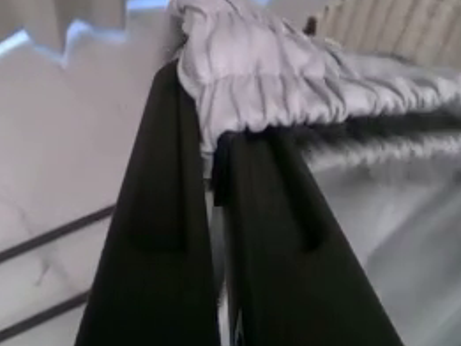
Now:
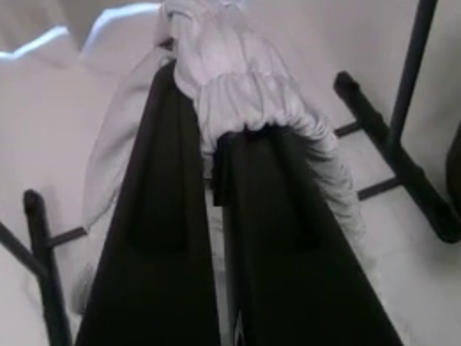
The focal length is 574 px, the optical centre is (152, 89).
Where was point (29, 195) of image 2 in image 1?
out of view
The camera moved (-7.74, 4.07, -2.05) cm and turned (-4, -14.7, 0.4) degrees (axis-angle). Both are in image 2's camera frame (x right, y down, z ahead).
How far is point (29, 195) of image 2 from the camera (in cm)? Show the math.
Same point in image 1: out of view, so can't triangulate
Estimated depth: about 118.9 cm
